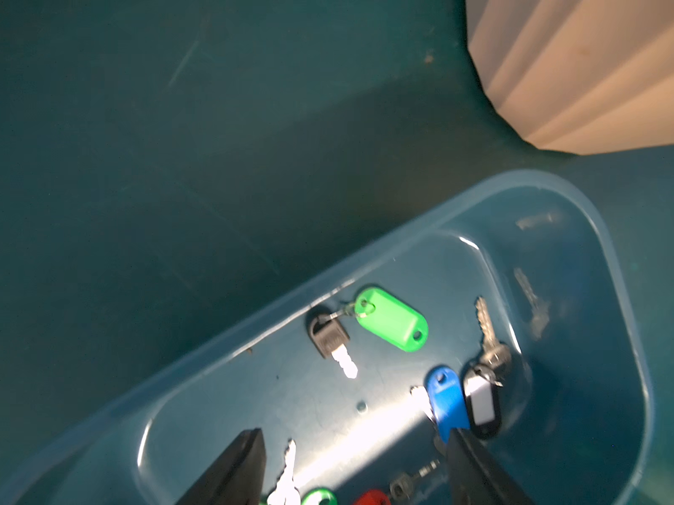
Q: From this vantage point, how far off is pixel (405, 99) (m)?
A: 0.158m
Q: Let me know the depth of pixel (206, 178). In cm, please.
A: 14.3cm
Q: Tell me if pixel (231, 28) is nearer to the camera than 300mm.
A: yes
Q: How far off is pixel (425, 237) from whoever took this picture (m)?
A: 0.161m
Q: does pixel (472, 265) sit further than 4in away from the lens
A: yes
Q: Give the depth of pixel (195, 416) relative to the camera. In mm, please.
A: 144mm
